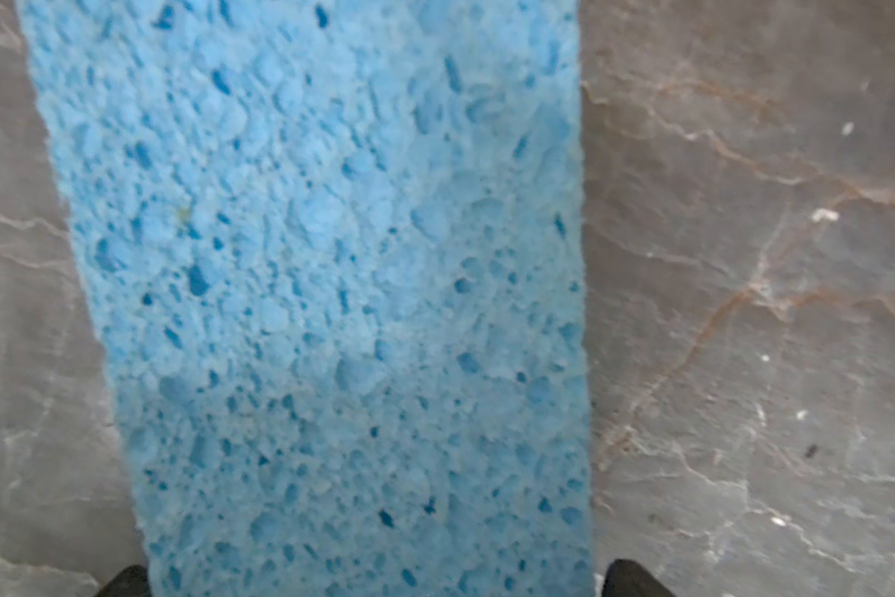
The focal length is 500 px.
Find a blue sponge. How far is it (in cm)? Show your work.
Pixel: (315, 118)
Endpoints: (107, 370), (582, 320)
Span in pixels = sqrt((582 - 107)^2 + (370 - 320)^2) = 478 px
True span ≈ 7.4 cm
Depth = focal length * true span / span in pixels = 500 * 7.4 / 478 = 7.7 cm
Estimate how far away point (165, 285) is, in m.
0.075
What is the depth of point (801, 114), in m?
0.090
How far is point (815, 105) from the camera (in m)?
0.089
